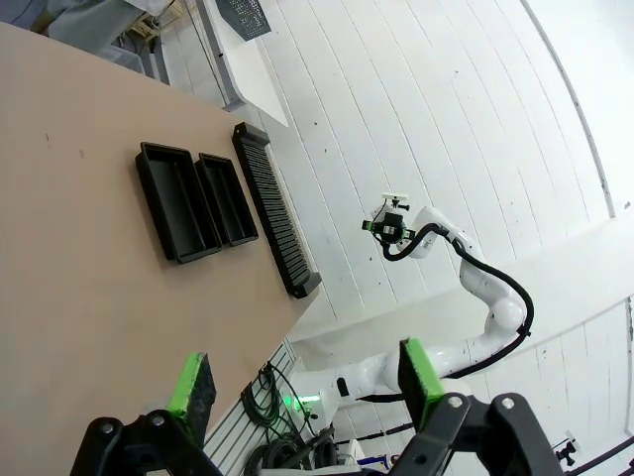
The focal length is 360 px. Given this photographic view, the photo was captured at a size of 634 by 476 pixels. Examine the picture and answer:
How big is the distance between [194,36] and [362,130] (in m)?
1.43

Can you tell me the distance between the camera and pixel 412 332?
200.2 centimetres

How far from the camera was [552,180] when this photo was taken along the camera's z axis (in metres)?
1.72

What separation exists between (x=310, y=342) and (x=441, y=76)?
1790mm

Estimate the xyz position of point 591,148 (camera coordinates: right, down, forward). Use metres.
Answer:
(1.637, -0.560, 1.627)

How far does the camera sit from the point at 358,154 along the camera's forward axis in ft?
6.69

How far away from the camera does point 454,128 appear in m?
1.87

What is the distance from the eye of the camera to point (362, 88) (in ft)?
6.54

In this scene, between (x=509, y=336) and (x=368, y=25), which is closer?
(x=509, y=336)

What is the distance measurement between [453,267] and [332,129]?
1072 millimetres

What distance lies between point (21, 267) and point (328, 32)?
2233mm

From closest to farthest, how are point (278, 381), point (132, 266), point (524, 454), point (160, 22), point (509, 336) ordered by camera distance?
point (524, 454) < point (132, 266) < point (509, 336) < point (278, 381) < point (160, 22)

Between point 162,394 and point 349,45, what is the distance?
2.16 m

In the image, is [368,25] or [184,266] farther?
[368,25]

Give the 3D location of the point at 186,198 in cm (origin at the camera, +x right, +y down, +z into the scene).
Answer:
(-22.5, -7.6, 59.1)

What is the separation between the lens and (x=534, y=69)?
1684 mm

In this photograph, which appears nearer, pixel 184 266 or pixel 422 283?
pixel 184 266

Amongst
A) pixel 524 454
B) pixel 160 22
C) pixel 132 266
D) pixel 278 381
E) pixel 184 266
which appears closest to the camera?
pixel 524 454

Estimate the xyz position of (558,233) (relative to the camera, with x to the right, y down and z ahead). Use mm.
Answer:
(1393, -52, 1739)

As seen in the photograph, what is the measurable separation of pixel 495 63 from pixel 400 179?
93.7 cm

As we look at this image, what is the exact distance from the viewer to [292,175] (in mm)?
2153

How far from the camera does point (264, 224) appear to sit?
35.31 inches

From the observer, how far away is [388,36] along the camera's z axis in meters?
1.91
